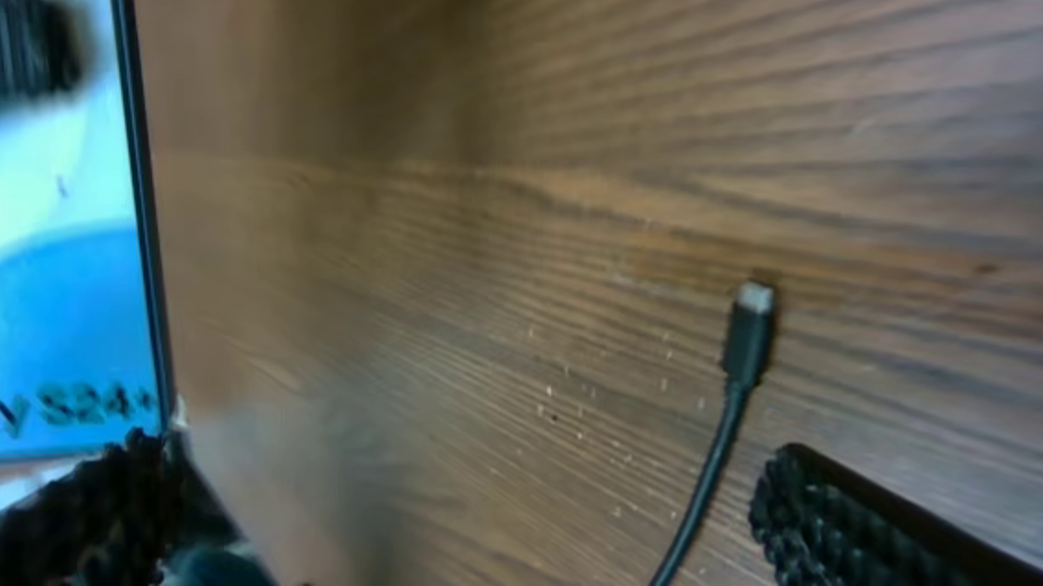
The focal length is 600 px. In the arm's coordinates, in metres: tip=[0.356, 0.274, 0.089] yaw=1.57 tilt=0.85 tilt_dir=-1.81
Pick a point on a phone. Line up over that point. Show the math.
Phone: at (33, 313)
Spot straight below the gripper: (748, 329)
Offset right in the picture ≈ -0.095 m
Offset up in the picture ≈ 0.012 m
Picture right, in the arm's axes = (cos(yaw), sin(yaw)) = (cos(1.57), sin(1.57)) = (0.001, 1.000)
Picture up, in the arm's axes = (-sin(yaw), cos(yaw)) = (-1.000, 0.001)
Move = offset right * picture right + offset up * picture up = -0.095 * (0.001, 1.000) + 0.012 * (-1.000, 0.001) = (-0.012, -0.095) m
New position = tip + move = (0.356, 0.274) + (-0.012, -0.095) = (0.344, 0.179) m
Distance to move = sqrt((-0.012)^2 + (-0.095)^2) = 0.096 m
Lined up already (within 0.02 m)? 0.096 >= 0.02, so no
